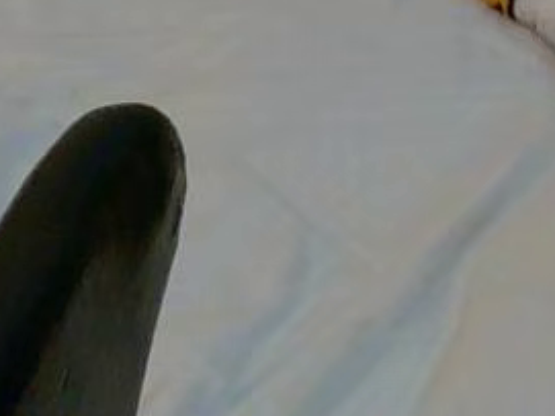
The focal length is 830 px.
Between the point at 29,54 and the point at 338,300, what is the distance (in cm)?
22.9

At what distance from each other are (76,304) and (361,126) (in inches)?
10.58

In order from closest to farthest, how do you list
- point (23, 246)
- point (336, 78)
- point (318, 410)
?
point (23, 246), point (318, 410), point (336, 78)

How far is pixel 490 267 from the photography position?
0.272m

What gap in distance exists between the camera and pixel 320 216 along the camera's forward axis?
1.002 feet

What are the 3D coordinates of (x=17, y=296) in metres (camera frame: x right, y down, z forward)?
(-0.021, 0.007, 0.071)

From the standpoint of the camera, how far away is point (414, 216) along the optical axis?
0.969 feet

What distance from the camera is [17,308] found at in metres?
0.070

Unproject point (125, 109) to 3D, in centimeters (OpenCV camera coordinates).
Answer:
(-1.8, -1.2, 10.2)

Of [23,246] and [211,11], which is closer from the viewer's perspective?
[23,246]

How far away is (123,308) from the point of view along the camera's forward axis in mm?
86

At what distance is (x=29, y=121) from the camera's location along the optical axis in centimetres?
38.1

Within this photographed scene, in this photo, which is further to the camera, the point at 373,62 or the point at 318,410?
the point at 373,62

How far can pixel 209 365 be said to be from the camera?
0.272 meters

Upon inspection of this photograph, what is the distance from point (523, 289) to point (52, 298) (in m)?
0.215

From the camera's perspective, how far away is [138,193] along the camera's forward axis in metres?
0.092

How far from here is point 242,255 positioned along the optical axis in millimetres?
300

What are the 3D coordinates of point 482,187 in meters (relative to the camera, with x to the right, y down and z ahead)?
(0.074, -0.007, 0.297)

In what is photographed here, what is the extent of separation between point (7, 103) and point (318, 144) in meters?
0.154

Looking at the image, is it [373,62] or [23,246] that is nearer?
[23,246]

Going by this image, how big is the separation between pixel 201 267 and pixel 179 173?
19.7 centimetres

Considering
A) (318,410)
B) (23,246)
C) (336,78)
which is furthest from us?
(336,78)
